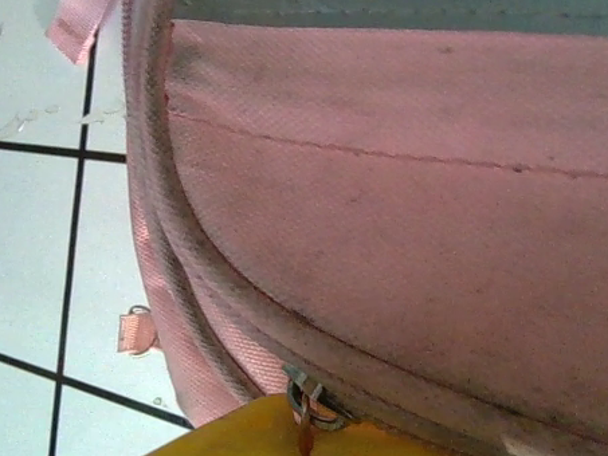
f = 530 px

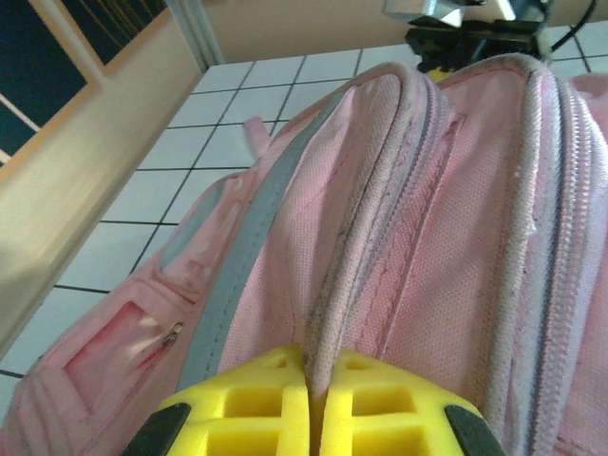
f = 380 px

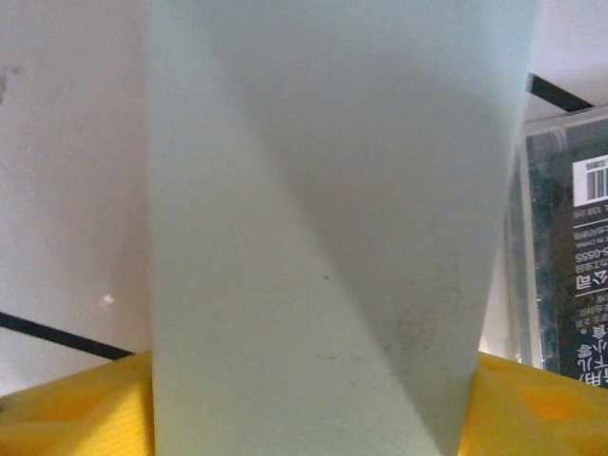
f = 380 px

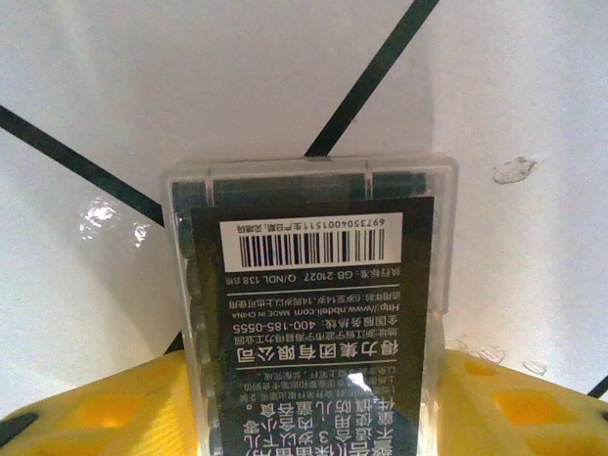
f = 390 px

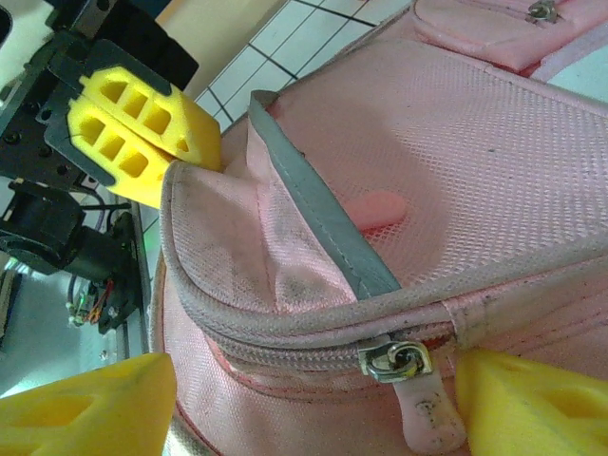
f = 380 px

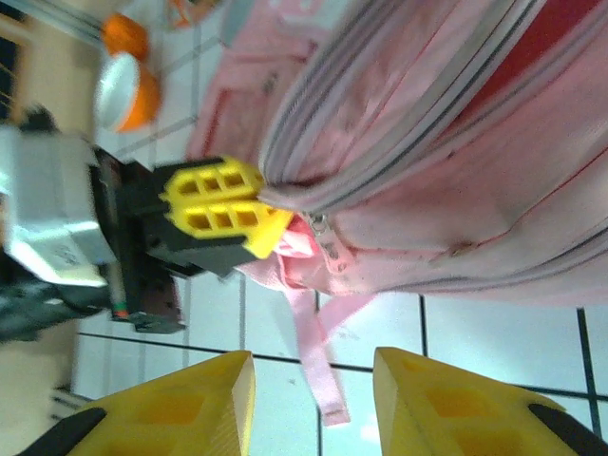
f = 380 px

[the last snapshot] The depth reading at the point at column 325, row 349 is 337 mm.
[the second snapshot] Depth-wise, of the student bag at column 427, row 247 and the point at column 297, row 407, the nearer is the point at column 297, row 407.
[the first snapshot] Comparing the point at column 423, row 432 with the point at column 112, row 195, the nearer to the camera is the point at column 423, row 432.
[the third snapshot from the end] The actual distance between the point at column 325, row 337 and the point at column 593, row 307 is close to 70 mm.
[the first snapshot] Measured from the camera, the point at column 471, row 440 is 72 mm away.
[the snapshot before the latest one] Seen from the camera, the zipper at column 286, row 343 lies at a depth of 85 mm.
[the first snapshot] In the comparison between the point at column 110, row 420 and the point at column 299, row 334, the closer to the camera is the point at column 299, row 334.
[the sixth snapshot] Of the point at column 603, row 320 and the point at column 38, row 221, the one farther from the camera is the point at column 603, row 320.
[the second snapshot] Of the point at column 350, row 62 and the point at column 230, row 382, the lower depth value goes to the point at column 230, row 382.
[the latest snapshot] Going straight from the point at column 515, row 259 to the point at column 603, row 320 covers 151 mm.
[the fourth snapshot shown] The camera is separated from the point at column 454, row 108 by 78 mm.
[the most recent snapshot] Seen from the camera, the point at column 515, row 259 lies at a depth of 125 mm.
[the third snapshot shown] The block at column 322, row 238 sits 68 mm from the camera.
